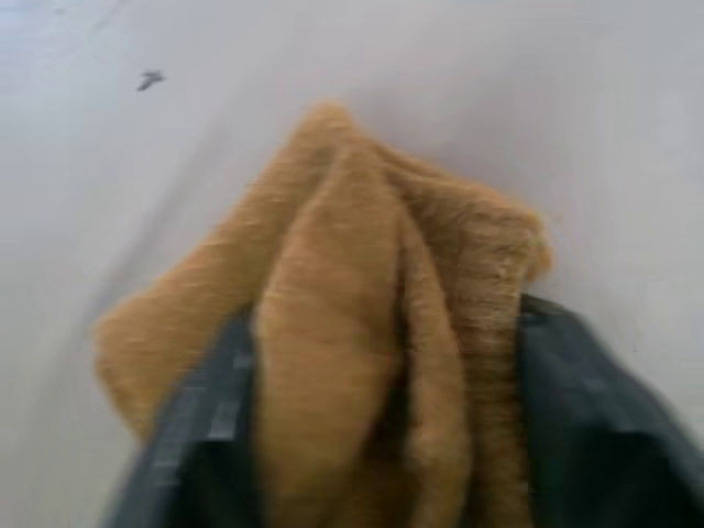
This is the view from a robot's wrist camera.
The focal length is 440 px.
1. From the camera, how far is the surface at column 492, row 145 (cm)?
10.7 cm.
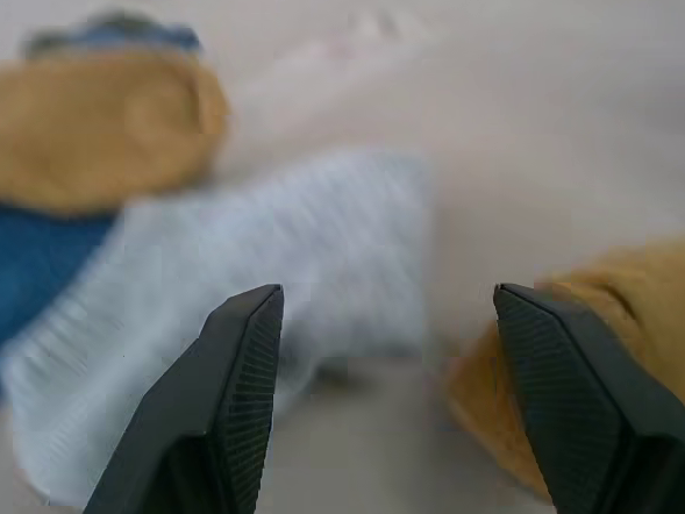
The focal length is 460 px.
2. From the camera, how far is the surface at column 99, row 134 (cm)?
17.0 cm.
